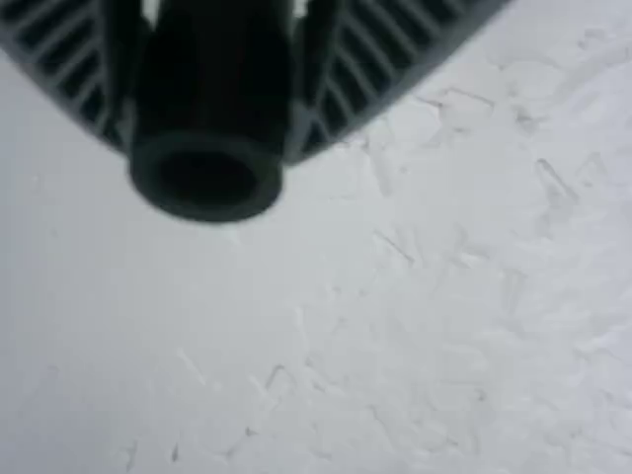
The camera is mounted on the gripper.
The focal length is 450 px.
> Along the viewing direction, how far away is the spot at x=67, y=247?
24 cm
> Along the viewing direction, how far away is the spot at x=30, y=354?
24 cm
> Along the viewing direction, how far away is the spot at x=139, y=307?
23 cm
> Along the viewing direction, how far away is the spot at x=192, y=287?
23 cm
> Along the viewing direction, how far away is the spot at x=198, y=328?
23 cm
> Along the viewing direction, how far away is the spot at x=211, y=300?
23 cm
